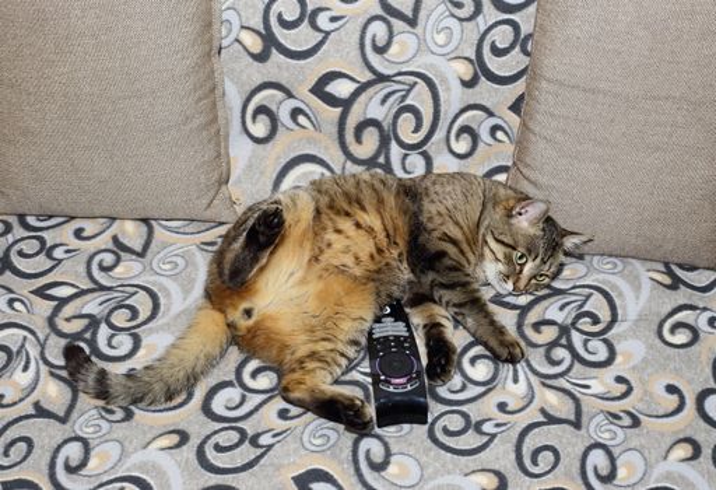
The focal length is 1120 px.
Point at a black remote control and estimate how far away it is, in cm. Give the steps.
Position in the image: (396, 370)
Endpoints: (388, 305), (403, 423)
Apparent size = √((403 - 388)² + (423 - 305)²) = 119 px
Physical size ≈ 15.8 cm
Depth = focal length · physical size / apparent size = 1120 · 15.8 / 119 = 148.7 cm
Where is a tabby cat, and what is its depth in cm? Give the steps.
Position in the image: (346, 282)
Endpoints: (69, 374), (551, 219)
Apparent size = √((551 - 69)² + (374 - 219)²) = 506 px
Physical size ≈ 73.0 cm
Depth = focal length · physical size / apparent size = 1120 · 73.0 / 506 = 161.6 cm
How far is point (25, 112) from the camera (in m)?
1.610
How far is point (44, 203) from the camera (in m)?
1.686
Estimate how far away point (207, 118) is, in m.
1.651
